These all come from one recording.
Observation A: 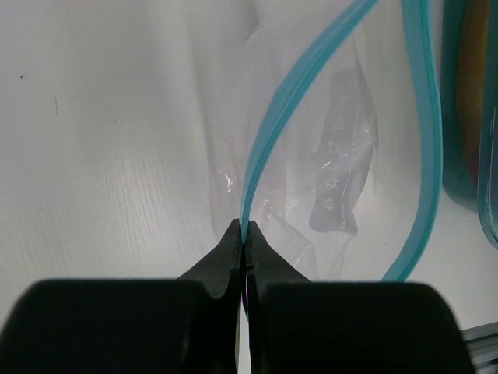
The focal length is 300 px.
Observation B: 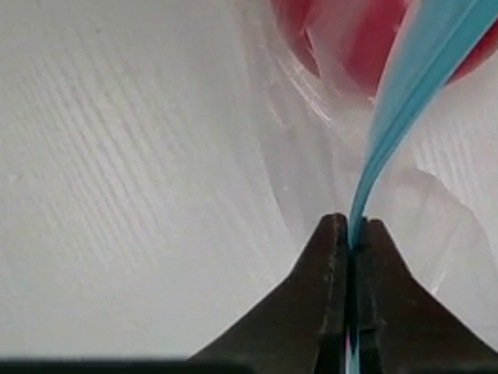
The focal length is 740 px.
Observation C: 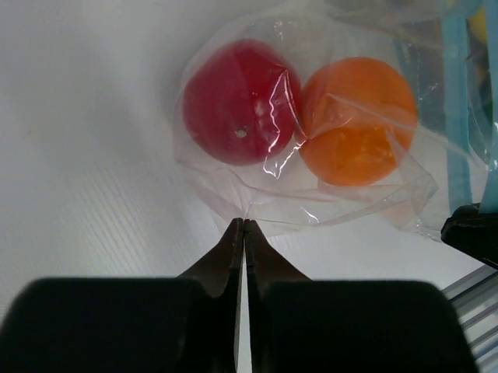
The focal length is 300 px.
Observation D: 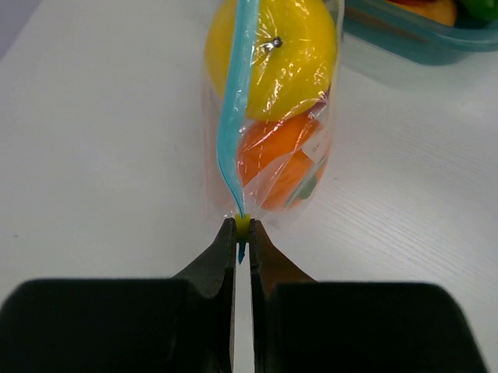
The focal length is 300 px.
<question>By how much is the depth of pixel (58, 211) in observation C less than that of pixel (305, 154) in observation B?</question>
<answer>0.049 meters</answer>
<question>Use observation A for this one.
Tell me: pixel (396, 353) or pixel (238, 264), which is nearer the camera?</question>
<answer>pixel (396, 353)</answer>
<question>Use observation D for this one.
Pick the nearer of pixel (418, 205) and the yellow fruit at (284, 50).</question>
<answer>the yellow fruit at (284, 50)</answer>
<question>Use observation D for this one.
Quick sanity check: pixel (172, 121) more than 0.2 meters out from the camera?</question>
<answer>yes</answer>
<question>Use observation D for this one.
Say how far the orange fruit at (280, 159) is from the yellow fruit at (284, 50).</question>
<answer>0.065 meters</answer>
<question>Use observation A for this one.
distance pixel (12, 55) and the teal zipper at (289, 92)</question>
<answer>0.227 meters</answer>
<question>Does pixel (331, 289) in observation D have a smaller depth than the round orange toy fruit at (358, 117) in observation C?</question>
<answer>yes</answer>
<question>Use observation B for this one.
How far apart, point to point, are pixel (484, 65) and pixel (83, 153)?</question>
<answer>0.148 meters</answer>
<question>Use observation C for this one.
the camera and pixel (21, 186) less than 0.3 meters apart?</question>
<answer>yes</answer>
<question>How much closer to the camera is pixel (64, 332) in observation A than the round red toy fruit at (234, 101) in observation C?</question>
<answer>0.137 meters</answer>
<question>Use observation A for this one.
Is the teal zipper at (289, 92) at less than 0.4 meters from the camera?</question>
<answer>yes</answer>
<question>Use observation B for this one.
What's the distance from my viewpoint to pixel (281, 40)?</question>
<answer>0.254 meters</answer>
